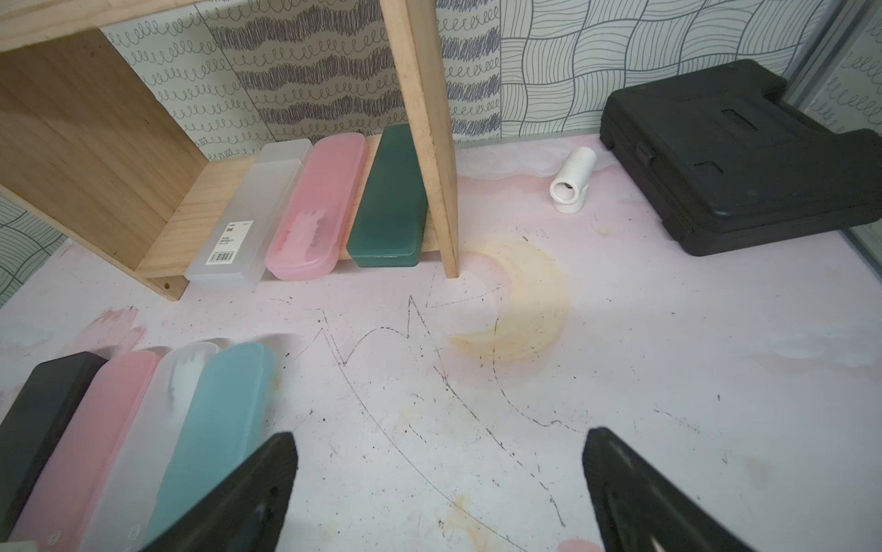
Q1. Would the pink case at (308, 240) survive a crop that discards the right half of the image?
A1. yes

Q2. Should a hand pushing the yellowish stain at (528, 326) toward the gripper rest on its left side, camera's view?
A2. no

